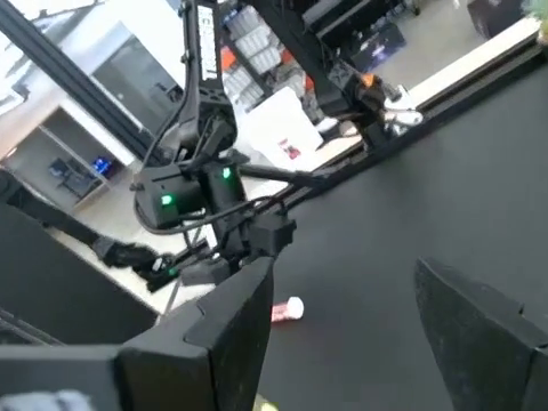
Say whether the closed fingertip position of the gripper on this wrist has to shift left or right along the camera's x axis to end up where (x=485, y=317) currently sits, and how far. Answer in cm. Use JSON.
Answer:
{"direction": "right", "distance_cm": 2.0}

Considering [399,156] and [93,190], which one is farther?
[93,190]

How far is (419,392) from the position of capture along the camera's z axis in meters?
0.334

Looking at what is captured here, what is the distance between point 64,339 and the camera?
6.886ft

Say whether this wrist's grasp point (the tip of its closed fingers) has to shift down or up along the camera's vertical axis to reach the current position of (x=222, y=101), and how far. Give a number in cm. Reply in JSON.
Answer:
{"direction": "up", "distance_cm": 14.9}

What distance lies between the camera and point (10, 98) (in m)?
4.036

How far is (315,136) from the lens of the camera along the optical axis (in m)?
2.558

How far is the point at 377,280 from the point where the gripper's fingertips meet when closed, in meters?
0.383

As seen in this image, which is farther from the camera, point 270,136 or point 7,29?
point 270,136

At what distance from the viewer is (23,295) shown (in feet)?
6.701

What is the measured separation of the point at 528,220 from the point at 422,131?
0.938ft

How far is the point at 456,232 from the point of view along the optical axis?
1.426 ft

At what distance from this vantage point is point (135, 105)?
4.693m

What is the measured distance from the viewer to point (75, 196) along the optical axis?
4425mm

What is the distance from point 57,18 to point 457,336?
523.9 centimetres

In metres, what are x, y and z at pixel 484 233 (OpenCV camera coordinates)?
(0.245, 0.032, 0.406)

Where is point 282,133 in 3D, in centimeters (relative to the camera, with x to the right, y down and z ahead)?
(6.5, -49.1, 251.2)

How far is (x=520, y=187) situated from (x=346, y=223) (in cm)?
25.7

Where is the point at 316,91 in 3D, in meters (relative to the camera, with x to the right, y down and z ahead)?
(0.073, -0.190, 0.613)

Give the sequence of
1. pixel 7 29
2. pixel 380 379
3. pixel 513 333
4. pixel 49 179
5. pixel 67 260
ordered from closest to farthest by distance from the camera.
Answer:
pixel 513 333
pixel 380 379
pixel 7 29
pixel 67 260
pixel 49 179

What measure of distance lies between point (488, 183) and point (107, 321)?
8.011ft

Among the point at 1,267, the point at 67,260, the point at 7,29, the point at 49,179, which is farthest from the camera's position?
the point at 49,179

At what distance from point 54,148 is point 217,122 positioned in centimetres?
442.0

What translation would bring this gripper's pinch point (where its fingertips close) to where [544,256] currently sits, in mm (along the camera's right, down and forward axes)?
(248, 31, 234)

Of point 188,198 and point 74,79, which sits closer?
point 188,198

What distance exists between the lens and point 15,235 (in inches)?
85.22
